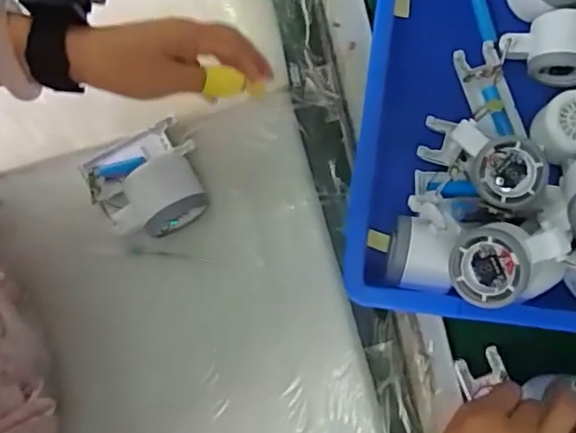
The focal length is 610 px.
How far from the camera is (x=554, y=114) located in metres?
0.499

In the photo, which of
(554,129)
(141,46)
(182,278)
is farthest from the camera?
(182,278)

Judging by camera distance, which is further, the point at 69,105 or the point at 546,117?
the point at 69,105

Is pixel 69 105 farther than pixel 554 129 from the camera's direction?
Yes

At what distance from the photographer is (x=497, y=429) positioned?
0.419 metres

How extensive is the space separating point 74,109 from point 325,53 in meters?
0.248

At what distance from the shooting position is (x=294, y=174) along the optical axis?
1.806 feet

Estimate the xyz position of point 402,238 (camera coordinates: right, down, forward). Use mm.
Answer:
(96, 17, 496)

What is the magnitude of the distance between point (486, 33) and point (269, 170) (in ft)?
0.781

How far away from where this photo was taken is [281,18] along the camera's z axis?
1.879ft

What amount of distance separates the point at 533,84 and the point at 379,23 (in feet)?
0.512

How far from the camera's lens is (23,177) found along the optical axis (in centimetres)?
55.2

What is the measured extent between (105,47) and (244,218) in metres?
0.204

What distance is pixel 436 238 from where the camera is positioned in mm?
482

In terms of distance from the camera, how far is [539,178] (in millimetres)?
464

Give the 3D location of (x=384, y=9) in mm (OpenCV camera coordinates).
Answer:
(92, -197, 557)

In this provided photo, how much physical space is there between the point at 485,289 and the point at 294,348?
0.615 feet

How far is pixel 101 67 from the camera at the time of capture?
409 mm

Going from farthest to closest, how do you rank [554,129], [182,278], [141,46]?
[182,278], [554,129], [141,46]

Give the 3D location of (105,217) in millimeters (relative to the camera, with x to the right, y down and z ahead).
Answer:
(-155, -1, 537)

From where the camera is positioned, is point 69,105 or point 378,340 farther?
point 69,105

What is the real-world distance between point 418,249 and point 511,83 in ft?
0.627

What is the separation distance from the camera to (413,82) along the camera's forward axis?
21.85 inches
